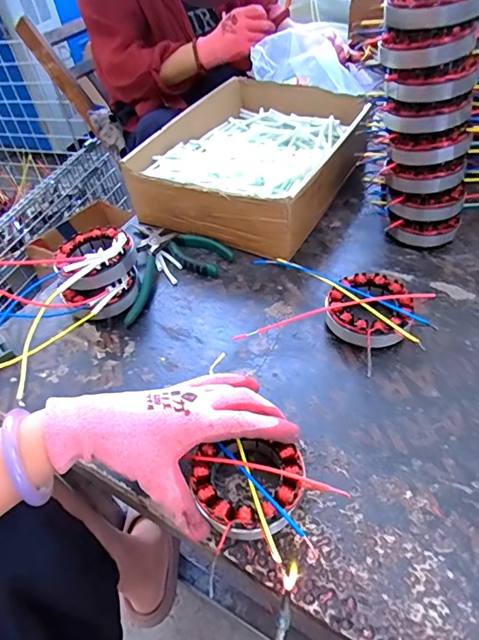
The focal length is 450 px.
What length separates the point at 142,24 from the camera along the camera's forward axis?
929mm

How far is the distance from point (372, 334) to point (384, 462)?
0.12m

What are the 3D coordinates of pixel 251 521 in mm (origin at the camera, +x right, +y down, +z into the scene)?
(9, 143, 314)

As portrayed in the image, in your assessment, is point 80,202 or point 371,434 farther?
point 80,202

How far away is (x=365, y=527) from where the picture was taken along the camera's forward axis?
1.091 feet

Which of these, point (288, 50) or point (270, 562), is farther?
point (288, 50)

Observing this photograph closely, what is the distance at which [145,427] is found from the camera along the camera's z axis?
1.027ft

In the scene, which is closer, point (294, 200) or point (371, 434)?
point (371, 434)

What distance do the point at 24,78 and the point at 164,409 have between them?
1330mm

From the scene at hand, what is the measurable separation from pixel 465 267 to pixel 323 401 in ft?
0.84

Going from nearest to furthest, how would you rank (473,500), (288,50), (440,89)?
(473,500) < (440,89) < (288,50)

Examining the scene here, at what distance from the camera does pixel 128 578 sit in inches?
23.09

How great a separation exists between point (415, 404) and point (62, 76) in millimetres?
1080

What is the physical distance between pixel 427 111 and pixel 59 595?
0.57m

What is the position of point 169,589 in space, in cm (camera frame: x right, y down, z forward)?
(-10.2, 39.3, 64.6)

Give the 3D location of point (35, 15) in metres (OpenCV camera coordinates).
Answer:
(-0.721, -1.073, 1.587)

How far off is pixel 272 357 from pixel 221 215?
19.3cm

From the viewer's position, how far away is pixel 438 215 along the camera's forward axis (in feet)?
1.69

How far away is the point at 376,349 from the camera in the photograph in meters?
0.44

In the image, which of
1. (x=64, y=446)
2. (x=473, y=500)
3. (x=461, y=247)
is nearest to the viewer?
(x=64, y=446)

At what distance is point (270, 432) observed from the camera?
33.6 cm

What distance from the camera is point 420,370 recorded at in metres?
0.43

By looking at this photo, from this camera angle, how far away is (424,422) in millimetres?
389
